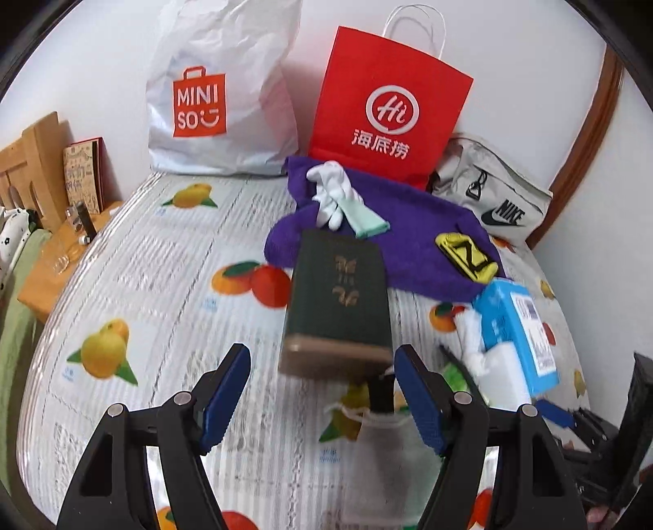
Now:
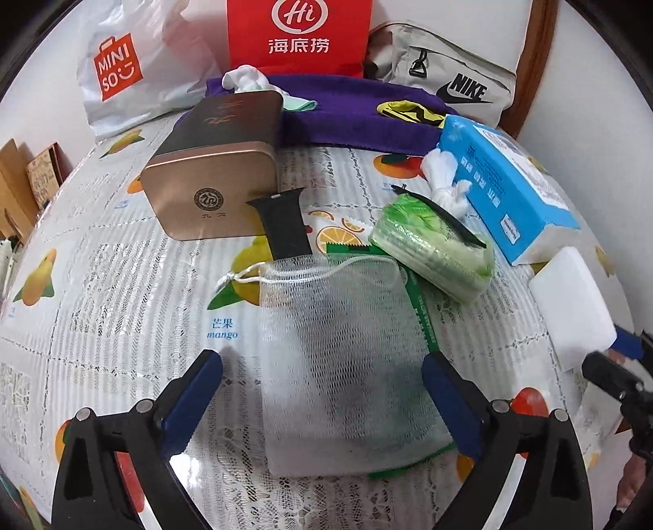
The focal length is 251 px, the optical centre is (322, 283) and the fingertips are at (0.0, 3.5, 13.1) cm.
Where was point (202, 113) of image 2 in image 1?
[319, 265]
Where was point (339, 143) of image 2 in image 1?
[407, 290]
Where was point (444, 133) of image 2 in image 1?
[486, 292]
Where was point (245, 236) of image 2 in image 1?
[341, 383]
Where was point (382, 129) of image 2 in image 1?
[442, 287]
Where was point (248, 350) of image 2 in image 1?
[346, 473]
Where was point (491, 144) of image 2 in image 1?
[518, 315]
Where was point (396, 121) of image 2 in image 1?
[453, 272]
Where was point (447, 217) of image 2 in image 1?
[471, 382]
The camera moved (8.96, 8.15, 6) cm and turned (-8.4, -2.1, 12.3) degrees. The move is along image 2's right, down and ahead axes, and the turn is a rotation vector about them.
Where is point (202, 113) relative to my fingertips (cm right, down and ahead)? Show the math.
Match in image 1: (319, 265)
Lens distortion: too large to triangulate
Depth ≈ 13.6 cm
Right of the camera ≈ -8.7 cm
Down from the camera ≈ -12.4 cm
Offset = (right, down, depth) - fingertips = (-8.7, -12.4, 13.6) - (0.0, 3.5, 13.1) = (-8.7, -15.9, 0.5) cm
If I closed now, would that point be between the fingertips? no
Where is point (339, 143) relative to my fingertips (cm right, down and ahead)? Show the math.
Match in image 1: (407, 290)
Lens distortion: too large to triangulate
Depth ≈ 21.9 cm
Right of the camera ≈ 1.7 cm
Down from the camera ≈ -13.8 cm
Offset = (right, down, depth) - fingertips = (1.7, -13.8, 21.9) - (0.0, 3.5, 13.1) = (1.7, -17.3, 8.8) cm
If I closed now, would that point be between the fingertips? no
